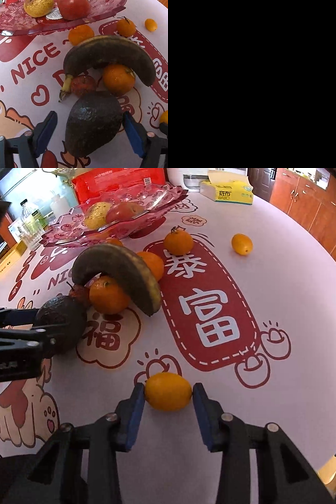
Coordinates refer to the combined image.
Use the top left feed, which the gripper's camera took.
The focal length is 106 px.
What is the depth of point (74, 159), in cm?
11.8
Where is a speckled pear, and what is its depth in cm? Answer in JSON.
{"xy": [38, 2], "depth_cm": 14.1}
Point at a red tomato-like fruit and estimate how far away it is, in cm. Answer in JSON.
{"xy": [73, 5], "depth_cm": 14.6}
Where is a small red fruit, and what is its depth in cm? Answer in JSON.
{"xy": [84, 83], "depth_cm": 12.5}
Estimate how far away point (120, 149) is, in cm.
12.8
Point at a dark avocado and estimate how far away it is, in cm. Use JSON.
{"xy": [93, 123], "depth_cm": 8.7}
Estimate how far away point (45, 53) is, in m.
0.16
